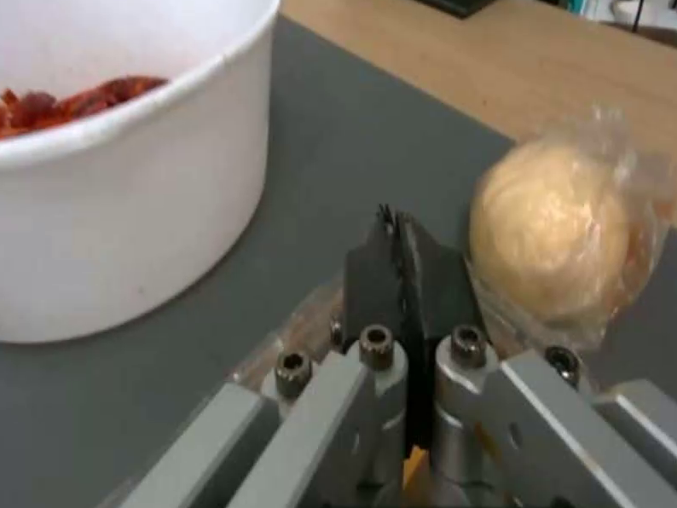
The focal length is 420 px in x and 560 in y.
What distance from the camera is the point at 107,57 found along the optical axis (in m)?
0.303

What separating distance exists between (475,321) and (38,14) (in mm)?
322

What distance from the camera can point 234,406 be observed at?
0.076m

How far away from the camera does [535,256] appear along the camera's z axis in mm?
186

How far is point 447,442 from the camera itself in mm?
92

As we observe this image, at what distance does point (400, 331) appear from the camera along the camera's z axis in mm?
102

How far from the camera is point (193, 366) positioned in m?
0.203

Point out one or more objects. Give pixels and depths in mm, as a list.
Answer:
- wrapped yellowish cup [557,233]: 183 mm

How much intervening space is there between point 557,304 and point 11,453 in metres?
0.243

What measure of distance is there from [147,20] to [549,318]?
0.964 feet

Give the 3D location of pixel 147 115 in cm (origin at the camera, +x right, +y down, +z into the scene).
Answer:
(-6.9, -3.8, 15.1)

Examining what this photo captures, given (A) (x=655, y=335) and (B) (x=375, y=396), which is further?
(A) (x=655, y=335)

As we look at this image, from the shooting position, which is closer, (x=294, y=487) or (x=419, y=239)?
(x=294, y=487)

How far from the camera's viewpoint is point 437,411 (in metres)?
0.093

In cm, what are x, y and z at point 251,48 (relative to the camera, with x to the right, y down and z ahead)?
(-3.9, -7.0, 18.7)

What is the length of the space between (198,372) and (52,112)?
0.598 feet

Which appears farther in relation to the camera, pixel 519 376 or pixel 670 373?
pixel 670 373

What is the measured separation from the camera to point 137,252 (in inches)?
7.41
